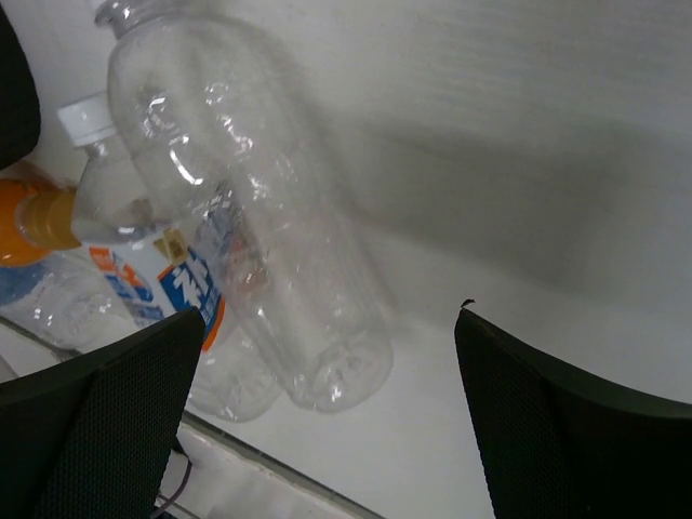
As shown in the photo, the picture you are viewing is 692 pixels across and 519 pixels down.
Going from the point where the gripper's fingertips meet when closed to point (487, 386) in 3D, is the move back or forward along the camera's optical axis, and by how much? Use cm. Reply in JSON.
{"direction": "back", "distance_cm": 3.6}

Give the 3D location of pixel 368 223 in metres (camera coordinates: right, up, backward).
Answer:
(0.010, 0.020, -0.204)

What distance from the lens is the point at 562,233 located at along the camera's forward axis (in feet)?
0.540

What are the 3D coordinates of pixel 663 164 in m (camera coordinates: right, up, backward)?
(0.103, 0.033, -0.136)

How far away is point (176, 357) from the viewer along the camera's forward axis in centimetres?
12.5

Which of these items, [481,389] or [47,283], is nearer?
[481,389]

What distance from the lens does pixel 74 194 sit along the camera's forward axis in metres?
0.294

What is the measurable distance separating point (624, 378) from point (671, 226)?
83 millimetres

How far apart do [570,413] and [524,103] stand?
0.361ft

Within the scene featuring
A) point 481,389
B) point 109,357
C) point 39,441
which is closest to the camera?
point 39,441

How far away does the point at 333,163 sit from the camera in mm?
192

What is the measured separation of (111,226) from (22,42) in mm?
130

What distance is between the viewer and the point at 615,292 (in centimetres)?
17.0

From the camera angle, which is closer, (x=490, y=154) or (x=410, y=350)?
(x=490, y=154)

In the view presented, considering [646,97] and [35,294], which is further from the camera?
[35,294]

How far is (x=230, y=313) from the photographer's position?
23.8 centimetres

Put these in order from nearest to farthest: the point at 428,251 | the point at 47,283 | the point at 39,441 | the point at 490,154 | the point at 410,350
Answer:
1. the point at 39,441
2. the point at 490,154
3. the point at 428,251
4. the point at 410,350
5. the point at 47,283

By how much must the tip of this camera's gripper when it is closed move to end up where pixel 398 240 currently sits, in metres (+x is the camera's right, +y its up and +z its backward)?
(0.031, 0.029, -0.053)

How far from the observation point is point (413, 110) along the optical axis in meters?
0.161

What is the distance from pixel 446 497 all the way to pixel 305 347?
0.627ft

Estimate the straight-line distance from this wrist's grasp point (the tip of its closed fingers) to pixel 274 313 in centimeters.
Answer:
11.3

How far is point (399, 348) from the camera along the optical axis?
25.2 cm

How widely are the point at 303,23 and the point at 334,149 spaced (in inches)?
1.99

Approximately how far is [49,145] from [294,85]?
0.675ft

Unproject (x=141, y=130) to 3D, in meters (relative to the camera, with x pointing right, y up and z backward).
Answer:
(-0.090, 0.060, -0.185)

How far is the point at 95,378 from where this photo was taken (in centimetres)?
8.6

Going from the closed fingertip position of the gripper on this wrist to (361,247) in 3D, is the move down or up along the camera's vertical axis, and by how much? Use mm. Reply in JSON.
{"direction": "up", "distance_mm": 26}
